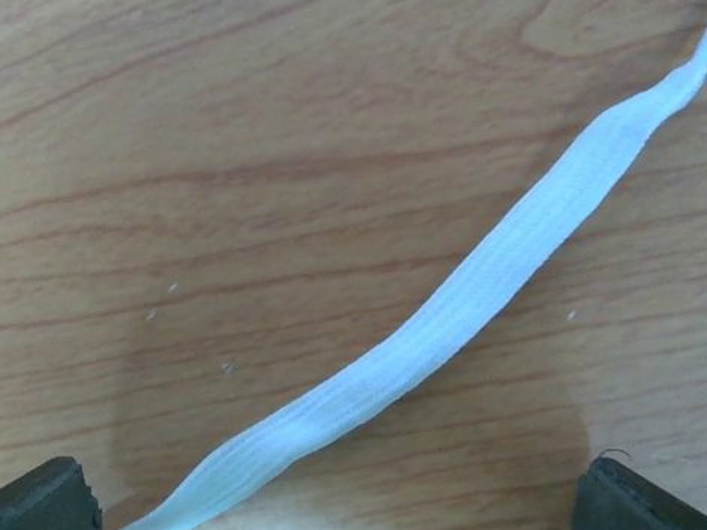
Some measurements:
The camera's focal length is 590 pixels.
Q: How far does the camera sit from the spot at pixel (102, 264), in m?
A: 0.102 m
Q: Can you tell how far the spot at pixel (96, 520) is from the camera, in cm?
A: 9.1 cm
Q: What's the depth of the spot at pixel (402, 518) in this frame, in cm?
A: 10.0 cm
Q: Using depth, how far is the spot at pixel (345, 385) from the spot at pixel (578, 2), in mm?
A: 73 mm
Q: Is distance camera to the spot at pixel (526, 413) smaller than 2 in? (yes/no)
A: no
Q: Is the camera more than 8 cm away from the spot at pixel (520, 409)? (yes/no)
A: yes
